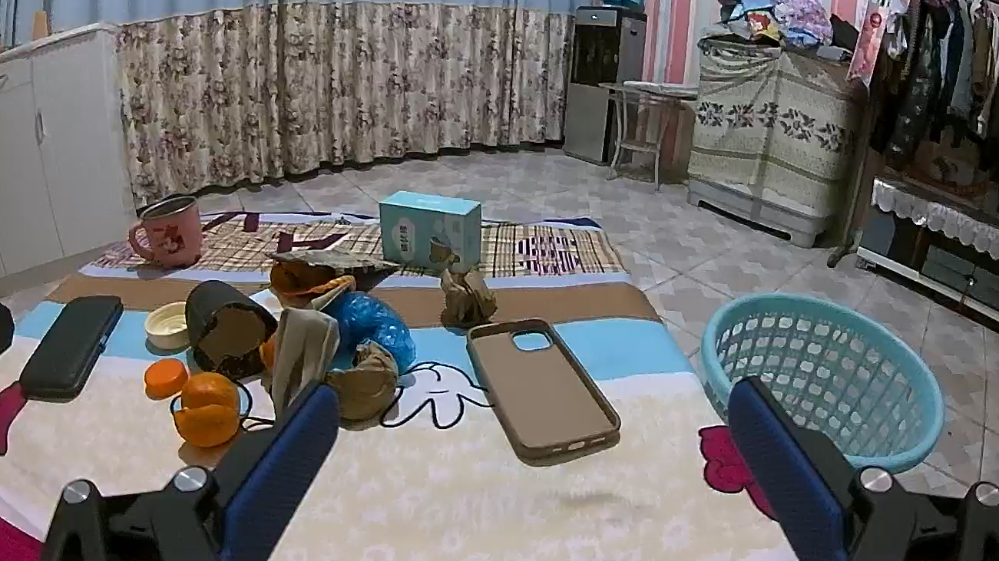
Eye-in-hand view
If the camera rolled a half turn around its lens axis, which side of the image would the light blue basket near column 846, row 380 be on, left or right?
Left
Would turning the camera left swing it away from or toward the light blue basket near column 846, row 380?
Away from
